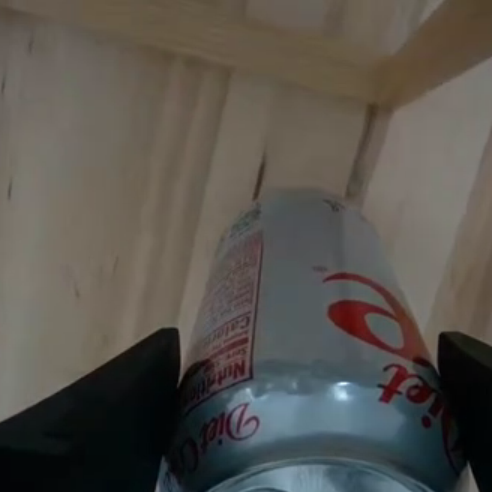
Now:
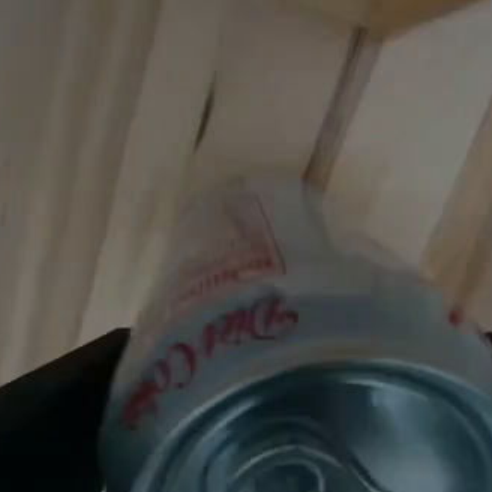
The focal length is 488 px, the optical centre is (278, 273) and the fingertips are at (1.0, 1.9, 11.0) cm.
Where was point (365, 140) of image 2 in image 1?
[386, 188]
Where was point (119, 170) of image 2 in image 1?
[198, 219]
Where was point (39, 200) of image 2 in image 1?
[141, 244]
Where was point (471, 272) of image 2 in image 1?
[488, 288]
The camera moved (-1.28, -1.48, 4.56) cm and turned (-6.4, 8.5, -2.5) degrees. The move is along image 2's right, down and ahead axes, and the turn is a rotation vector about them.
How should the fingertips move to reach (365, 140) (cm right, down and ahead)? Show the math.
Match in image 1: (386, 188)
Lens distortion: small
Corrected for the turn = (386, 188) rotated by (6.4, -8.5, 2.5) degrees = (318, 136)
Shift in x = 318 − 365 = -47 px
Pixels from centre = 318 − 278 = 40 px
Depth = (focal length × move right − pixels from centre × move ahead) ÷ shift = (488 × (-1.28) − 40 × 4.56) ÷ (-47) = (-624.64 − 182.4) ÷ (-47) = -807.04 ÷ (-47) = 17.2 cm
Right of the camera = (x − centre x) × depth ÷ focal length = (365 − 278) × 17.2 ÷ 488 = 3.1 cm
Down from the camera = (y − centre y) × depth ÷ focal length = (140 − 273) × 17.2 ÷ 488 = -4.7 cm
Offset = (right, down, depth) − fingertips = (3.1, -4.7, 17.2) − (1.0, 1.9, 11.0) = (2.1, -6.6, 6.2) cm
Is that point where the fingertips would close? no
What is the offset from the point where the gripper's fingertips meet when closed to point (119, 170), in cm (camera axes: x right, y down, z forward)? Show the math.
Match in image 1: (198, 219)
Lens distortion: small, but there's too little parallax to triangulate reliably
Estimated depth ≈ 16.2 cm
Right of the camera = (x − centre x) × depth ÷ focal length = (119 − 278) × 16.2 ÷ 488 = -5.3 cm
Down from the camera = (y − centre y) × depth ÷ focal length = (170 − 273) × 16.2 ÷ 488 = -3.4 cm
Offset = (right, down, depth) − fingertips = (-5.3, -3.4, 16.2) − (1.0, 1.9, 11.0) = (-6.3, -5.3, 5.2) cm
Is that point where the fingertips would close? no
